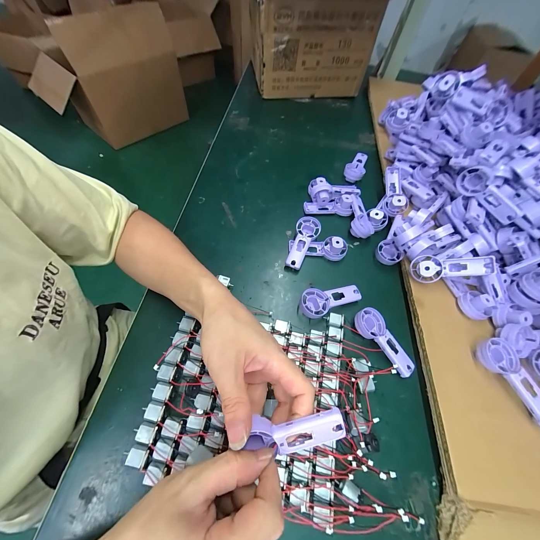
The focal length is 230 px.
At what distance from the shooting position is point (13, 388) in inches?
8.37

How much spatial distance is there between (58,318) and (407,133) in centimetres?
59.4

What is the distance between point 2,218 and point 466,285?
539 millimetres

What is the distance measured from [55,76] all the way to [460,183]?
197.5 cm

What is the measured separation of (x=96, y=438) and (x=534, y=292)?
0.542 meters

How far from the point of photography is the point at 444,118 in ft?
1.245

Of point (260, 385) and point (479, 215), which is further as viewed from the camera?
point (479, 215)

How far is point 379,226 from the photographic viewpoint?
0.406 m

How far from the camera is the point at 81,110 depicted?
1491mm

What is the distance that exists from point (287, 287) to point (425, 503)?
280 mm

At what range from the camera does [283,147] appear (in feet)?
1.711

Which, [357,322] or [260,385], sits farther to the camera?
[357,322]

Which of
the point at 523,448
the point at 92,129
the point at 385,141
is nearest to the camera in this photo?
the point at 523,448

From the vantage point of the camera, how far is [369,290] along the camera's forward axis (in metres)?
0.367

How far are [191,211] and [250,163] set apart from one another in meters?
0.178

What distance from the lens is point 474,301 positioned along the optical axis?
1.032 ft

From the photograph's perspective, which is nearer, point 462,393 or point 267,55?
point 462,393

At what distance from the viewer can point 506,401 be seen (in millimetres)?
267

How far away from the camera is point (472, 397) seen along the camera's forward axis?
267mm

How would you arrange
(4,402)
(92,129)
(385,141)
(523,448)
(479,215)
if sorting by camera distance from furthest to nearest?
(92,129) > (385,141) > (479,215) > (523,448) > (4,402)

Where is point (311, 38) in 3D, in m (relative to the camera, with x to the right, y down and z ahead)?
(0.098, -0.551, 0.550)

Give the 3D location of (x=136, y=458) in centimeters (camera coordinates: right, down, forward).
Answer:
(-13.5, 19.1, 23.4)

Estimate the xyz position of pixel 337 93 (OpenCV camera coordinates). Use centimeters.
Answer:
(19.2, -49.7, 65.3)
